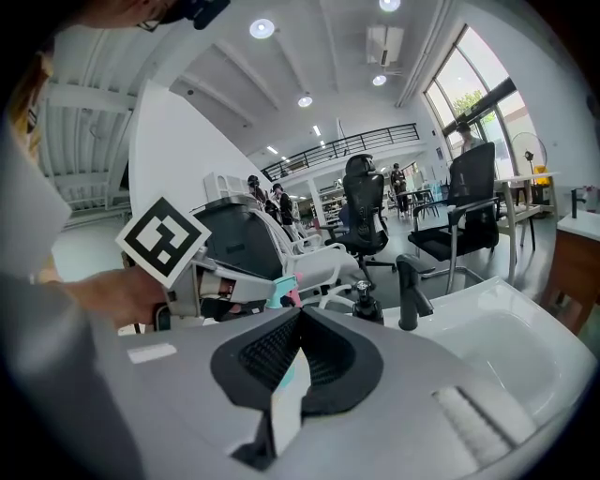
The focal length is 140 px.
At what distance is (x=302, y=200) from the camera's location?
238.68 inches

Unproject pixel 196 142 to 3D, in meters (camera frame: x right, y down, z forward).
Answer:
(-1.858, -1.702, 1.857)

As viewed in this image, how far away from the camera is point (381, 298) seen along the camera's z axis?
0.970 m

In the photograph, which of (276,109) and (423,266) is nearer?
(423,266)

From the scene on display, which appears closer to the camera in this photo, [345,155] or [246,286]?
[246,286]

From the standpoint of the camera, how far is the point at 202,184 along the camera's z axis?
1.944 metres

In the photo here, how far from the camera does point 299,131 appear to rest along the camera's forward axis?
5.045 meters

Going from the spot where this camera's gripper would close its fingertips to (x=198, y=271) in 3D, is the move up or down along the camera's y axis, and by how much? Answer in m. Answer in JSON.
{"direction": "up", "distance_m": 0.020}

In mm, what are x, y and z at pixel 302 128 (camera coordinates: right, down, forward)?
(22, -4504, 4955)

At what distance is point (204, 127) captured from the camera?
6.805 feet

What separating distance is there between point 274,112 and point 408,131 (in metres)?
5.143

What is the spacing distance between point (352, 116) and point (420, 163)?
10.388ft

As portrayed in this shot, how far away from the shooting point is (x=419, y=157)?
394.7 cm

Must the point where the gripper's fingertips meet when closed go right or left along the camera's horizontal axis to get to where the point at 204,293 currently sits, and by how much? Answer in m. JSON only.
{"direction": "left", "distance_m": 0.095}

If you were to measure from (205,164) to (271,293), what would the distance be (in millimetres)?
2838

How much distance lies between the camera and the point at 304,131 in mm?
5061

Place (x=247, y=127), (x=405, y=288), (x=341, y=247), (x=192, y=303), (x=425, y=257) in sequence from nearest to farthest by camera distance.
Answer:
1. (x=192, y=303)
2. (x=405, y=288)
3. (x=341, y=247)
4. (x=425, y=257)
5. (x=247, y=127)

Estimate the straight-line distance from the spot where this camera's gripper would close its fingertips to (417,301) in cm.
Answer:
22.6

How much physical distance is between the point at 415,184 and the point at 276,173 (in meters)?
5.839

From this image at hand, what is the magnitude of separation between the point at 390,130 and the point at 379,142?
769 millimetres

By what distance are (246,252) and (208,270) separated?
2.519 ft

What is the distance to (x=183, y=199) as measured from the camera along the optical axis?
156.2cm

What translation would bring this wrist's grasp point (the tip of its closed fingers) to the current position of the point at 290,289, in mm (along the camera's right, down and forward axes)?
(-12, 32, 121)

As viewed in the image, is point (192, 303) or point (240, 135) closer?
point (192, 303)

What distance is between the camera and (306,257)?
2.543 feet

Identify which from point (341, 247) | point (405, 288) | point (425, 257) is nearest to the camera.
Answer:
point (405, 288)

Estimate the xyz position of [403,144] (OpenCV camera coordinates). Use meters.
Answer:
(3.716, -3.422, 3.934)
